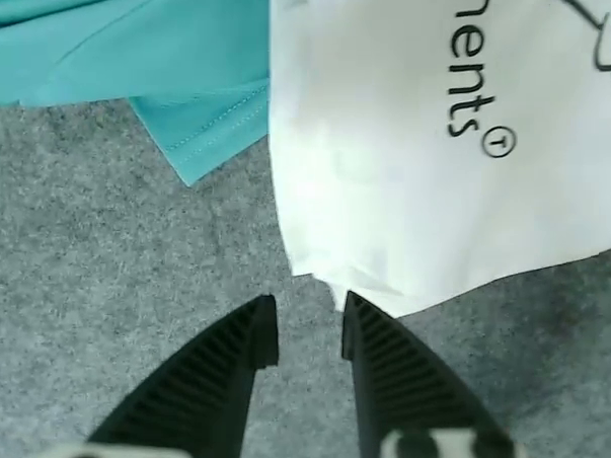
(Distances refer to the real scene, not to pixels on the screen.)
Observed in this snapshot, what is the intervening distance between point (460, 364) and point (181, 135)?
18.2 centimetres

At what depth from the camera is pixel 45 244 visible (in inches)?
8.51

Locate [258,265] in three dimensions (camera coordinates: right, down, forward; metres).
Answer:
(-0.023, 0.018, 0.224)

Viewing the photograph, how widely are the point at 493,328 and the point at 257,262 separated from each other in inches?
4.89

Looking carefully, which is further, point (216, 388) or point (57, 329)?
point (57, 329)

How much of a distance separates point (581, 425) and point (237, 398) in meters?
0.260

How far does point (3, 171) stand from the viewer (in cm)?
20.1

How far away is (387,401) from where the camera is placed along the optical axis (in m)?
0.091

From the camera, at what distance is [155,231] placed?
21.6 cm

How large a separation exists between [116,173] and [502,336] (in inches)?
8.03

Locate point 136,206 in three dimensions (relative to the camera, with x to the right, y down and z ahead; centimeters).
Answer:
(-7.7, -1.0, 21.0)

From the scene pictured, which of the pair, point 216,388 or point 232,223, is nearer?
point 216,388

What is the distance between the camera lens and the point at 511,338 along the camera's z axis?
24.1cm

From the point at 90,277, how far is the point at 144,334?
4.1cm

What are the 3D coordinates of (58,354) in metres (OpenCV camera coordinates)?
(-0.131, 0.066, 0.245)

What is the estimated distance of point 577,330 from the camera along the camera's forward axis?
239 millimetres

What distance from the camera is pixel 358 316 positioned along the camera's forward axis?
0.121 meters

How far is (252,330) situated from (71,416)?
0.210 metres

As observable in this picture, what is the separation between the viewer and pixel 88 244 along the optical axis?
21.7 cm

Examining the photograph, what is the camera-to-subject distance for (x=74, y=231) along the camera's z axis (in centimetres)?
21.4
